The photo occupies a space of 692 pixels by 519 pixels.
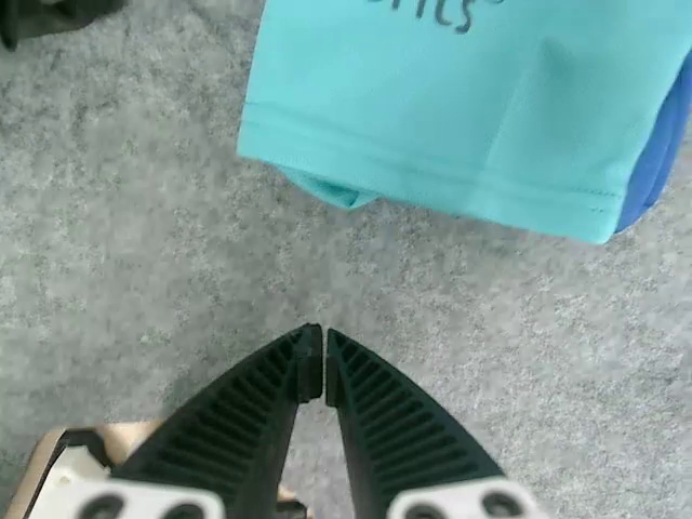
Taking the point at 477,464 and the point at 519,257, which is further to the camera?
the point at 519,257

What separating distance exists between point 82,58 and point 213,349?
0.132m

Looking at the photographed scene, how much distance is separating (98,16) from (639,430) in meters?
0.323

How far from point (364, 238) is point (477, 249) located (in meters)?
0.054

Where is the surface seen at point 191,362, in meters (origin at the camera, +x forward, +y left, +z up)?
(0.227, 0.077, -0.048)

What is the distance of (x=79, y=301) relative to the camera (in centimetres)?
21.4

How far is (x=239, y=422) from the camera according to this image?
0.096 m

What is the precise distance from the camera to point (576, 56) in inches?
6.65

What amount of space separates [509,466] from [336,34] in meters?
0.231

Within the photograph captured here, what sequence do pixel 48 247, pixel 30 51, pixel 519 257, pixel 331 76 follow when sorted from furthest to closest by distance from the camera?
pixel 519 257
pixel 48 247
pixel 30 51
pixel 331 76

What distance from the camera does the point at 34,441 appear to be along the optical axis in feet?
0.752

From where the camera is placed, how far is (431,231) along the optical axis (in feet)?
0.733

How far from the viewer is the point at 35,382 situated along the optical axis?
0.728 feet

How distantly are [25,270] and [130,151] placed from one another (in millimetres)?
69

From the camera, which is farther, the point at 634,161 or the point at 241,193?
the point at 241,193

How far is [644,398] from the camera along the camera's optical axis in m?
0.261

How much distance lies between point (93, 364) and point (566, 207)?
0.695 feet

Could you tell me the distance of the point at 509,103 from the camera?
0.569 feet

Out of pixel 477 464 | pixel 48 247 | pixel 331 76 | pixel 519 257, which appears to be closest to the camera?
pixel 477 464

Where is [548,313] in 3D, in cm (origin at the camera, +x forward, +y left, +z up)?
(24.2, -9.5, -2.6)

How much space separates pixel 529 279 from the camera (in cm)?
23.6

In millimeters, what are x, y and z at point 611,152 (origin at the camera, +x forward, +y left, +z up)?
(173, -90, 38)

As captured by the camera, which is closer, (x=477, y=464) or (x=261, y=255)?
(x=477, y=464)
